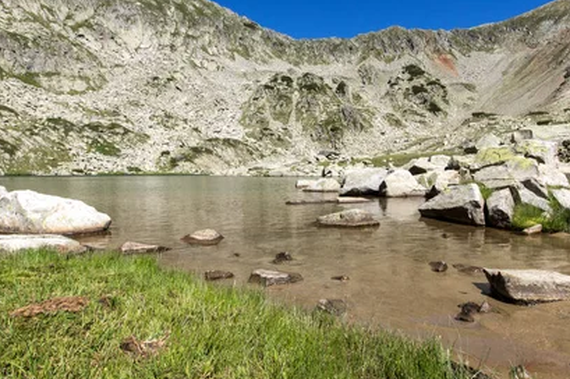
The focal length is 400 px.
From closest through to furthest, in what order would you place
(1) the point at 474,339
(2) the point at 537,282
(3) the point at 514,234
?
(1) the point at 474,339 < (2) the point at 537,282 < (3) the point at 514,234

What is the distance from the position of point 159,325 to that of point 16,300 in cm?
237

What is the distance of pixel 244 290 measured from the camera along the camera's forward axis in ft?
29.4

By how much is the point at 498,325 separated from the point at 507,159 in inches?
852

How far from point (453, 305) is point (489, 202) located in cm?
1224

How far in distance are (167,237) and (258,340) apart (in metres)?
15.0

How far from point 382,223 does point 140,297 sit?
17.2m

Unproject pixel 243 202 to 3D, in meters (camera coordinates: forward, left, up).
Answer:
(36.86, 3.71, -1.17)

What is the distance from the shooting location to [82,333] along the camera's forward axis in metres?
5.07

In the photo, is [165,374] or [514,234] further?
[514,234]

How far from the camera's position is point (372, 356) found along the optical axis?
5.05m

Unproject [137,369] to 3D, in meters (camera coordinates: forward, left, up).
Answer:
(4.22, 1.46, -1.80)

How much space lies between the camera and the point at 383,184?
3813cm

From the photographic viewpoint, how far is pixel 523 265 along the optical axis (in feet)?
40.1

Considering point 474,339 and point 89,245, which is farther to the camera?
point 89,245

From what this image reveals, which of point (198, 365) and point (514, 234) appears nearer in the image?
point (198, 365)

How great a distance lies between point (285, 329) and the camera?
5584 millimetres

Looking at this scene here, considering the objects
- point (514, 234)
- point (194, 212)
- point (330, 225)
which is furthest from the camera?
point (194, 212)

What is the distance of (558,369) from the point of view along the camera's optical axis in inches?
226

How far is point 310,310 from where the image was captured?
8465mm

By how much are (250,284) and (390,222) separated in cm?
1327

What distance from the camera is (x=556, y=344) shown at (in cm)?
656

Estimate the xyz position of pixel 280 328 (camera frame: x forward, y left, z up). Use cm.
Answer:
(560, 4, -191)
